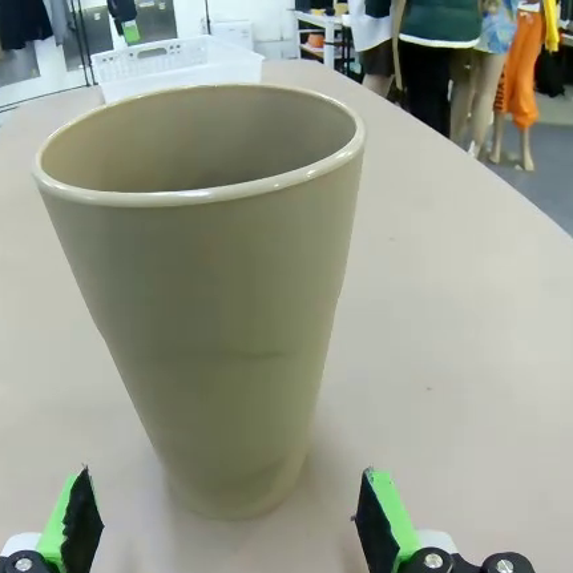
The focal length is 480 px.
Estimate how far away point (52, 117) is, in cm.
68.6
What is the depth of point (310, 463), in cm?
22.1
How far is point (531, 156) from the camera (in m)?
2.415
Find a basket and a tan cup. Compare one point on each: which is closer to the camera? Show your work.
Basket: pixel (229, 65), depth ≈ 51.3 cm
Tan cup: pixel (200, 202), depth ≈ 8.7 cm
Compare the depths: 8.7 < 51.3
Closer: tan cup
